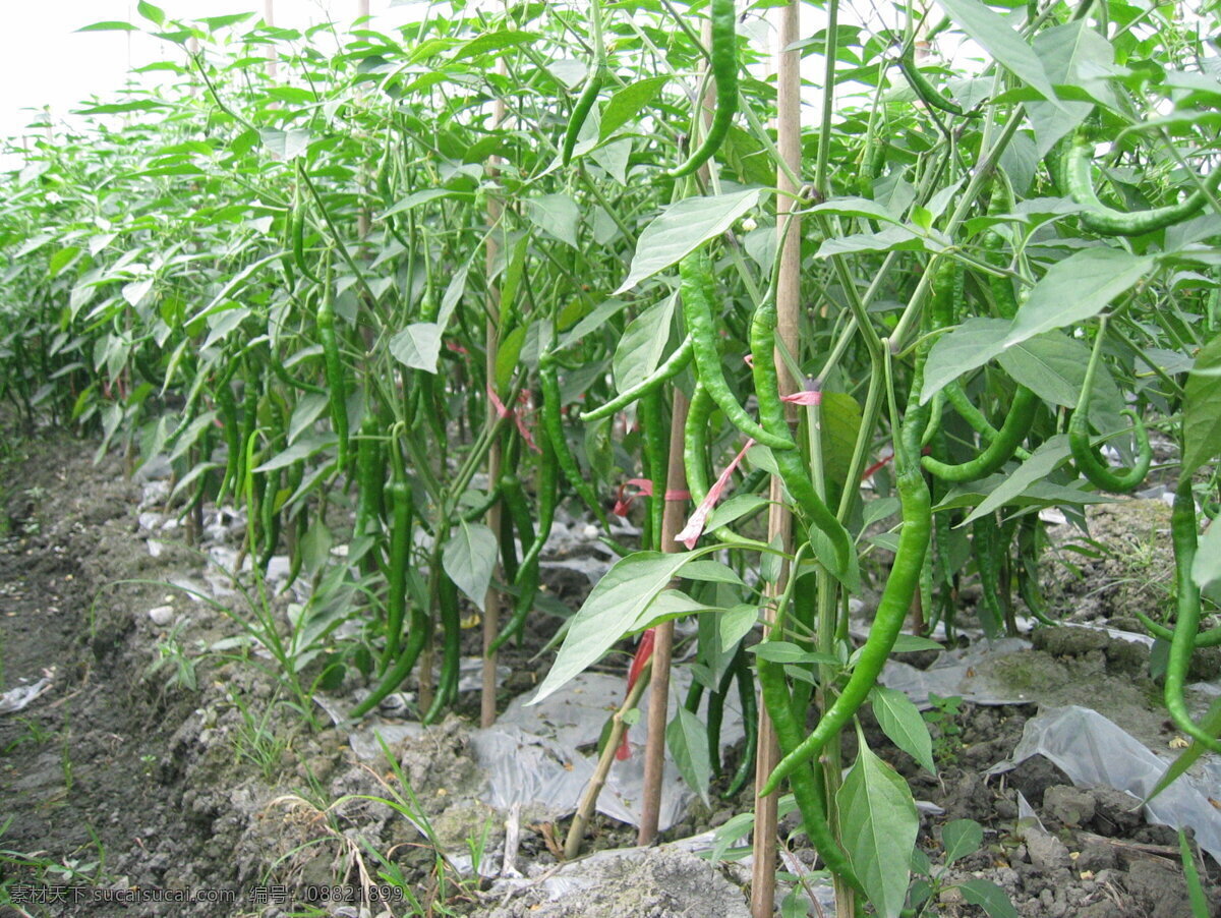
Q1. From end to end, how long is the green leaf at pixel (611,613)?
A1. Around 0.132 m, longest side.

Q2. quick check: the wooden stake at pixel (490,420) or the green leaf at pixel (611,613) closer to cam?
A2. The green leaf is in front.

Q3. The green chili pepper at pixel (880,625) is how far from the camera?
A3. About 0.885 m.

